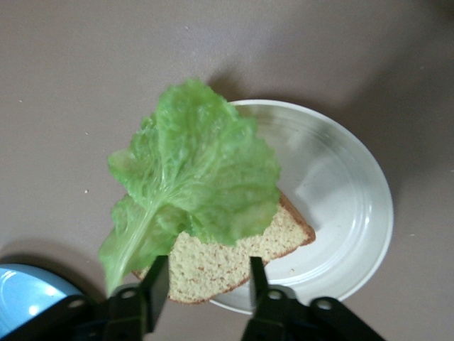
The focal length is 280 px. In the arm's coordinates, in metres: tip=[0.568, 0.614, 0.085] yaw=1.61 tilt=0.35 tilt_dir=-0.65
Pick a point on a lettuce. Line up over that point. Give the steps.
Lettuce: at (197, 173)
Where the gripper would land: (238, 201)
Offset right in the picture ≈ -0.014 m
Offset up in the picture ≈ 0.052 m
Picture right, in the arm's axes = (cos(yaw), sin(yaw)) = (cos(1.61), sin(1.61)) = (-0.039, 0.999)
Picture up, in the arm's axes = (-sin(yaw), cos(yaw)) = (-0.999, -0.039)
Move = offset right × picture right + offset up × picture up = -0.014 × (-0.039, 0.999) + 0.052 × (-0.999, -0.039) = (-0.051, -0.016) m
Goal = tip + move = (0.568, 0.614) + (-0.051, -0.016) = (0.517, 0.598) m
Distance to move = √((-0.051)² + (-0.016)²) = 0.053 m
Lined up to begin with (within 0.02 m)? 0.053 ≥ 0.02, so no
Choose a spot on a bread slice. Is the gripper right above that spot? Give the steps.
Bread slice: at (206, 270)
Where the gripper would land: (238, 201)
Offset right in the picture ≈ -0.021 m
Offset up in the picture ≈ -0.049 m
Picture right, in the arm's axes = (cos(yaw), sin(yaw)) = (cos(1.61), sin(1.61)) = (-0.039, 0.999)
Picture up, in the arm's axes = (-sin(yaw), cos(yaw)) = (-0.999, -0.039)
Move = offset right × picture right + offset up × picture up = -0.021 × (-0.039, 0.999) + (-0.049) × (-0.999, -0.039) = (0.050, -0.019) m
Goal = tip + move = (0.568, 0.614) + (0.050, -0.019) = (0.618, 0.595) m
Distance to move = √(0.050² + (-0.019)²) = 0.053 m
Lined up (within 0.02 m)? 0.053 ≥ 0.02, so no
